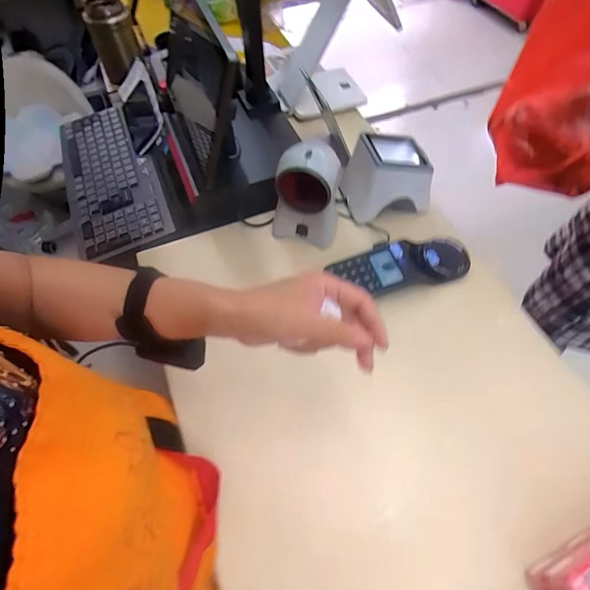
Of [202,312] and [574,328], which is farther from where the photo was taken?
[574,328]

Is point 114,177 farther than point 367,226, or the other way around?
point 114,177

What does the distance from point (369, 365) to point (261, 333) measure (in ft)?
0.311

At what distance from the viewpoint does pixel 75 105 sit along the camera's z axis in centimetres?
139.9

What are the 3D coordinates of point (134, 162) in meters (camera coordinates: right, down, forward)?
(-0.302, -0.250, 0.733)

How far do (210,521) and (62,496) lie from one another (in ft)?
0.759

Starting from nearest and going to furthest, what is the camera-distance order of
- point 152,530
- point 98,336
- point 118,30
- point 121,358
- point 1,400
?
point 1,400, point 152,530, point 98,336, point 121,358, point 118,30

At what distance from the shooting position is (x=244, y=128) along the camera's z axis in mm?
714

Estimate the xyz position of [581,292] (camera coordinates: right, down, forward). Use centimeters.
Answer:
(60.7, -0.5, 82.2)

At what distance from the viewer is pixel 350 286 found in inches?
13.02

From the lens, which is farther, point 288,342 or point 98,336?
point 98,336

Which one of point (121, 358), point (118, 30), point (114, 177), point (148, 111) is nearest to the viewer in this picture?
point (121, 358)

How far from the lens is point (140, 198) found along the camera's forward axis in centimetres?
68.0

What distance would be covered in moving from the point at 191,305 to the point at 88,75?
166.1cm

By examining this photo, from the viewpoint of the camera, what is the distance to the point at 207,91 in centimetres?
163.0

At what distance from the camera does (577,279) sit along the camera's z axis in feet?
2.727

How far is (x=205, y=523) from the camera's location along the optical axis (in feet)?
1.302

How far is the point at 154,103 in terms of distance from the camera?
758 mm

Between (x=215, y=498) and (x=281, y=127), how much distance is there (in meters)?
0.598

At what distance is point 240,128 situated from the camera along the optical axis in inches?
28.15

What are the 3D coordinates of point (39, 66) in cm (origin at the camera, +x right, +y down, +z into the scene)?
(-91.6, -82.2, 139.5)

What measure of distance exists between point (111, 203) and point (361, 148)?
1.442 feet
